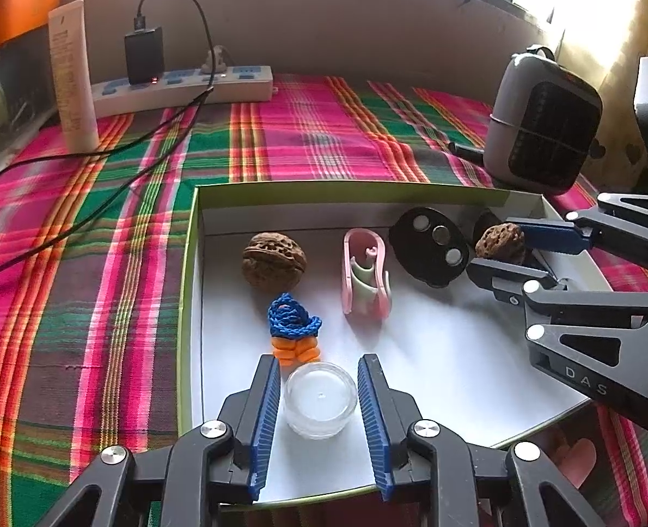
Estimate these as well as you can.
**In this image, is the spot at pixel (382, 386) over 6.4 inches away from the camera? Yes or no?**
No

**What's the z-distance of the spot at pixel (361, 430) from the camera? Roughly is fine. Reply in plain English.**
The range from the camera to the spot at pixel (361, 430) is 5 inches.

**Would you say the spot at pixel (243, 365) lies more than 8 inches from where the camera is? Yes or no?**
No

